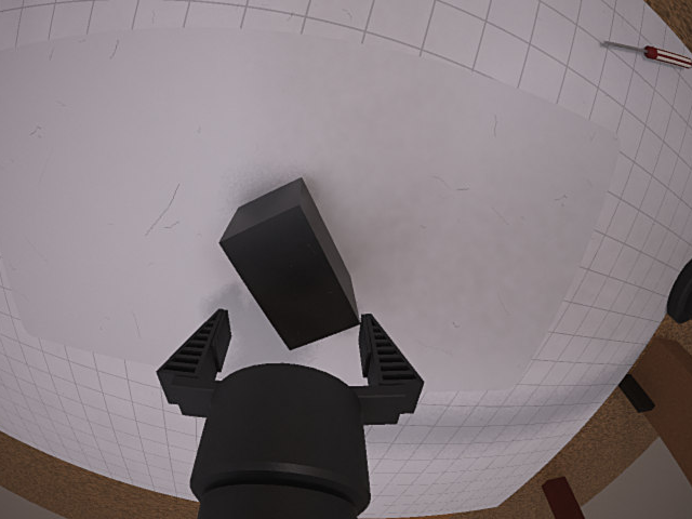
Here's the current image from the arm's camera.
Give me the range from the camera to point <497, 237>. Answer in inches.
9.5 inches.
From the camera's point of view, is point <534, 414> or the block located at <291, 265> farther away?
Point <534, 414>.
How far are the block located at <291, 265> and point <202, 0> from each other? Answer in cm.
16.3 centimeters.
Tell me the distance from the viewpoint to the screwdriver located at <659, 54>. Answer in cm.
16.8 centimeters.
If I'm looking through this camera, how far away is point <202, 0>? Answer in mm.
152 millimeters.
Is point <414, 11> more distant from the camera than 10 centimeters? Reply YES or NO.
YES.
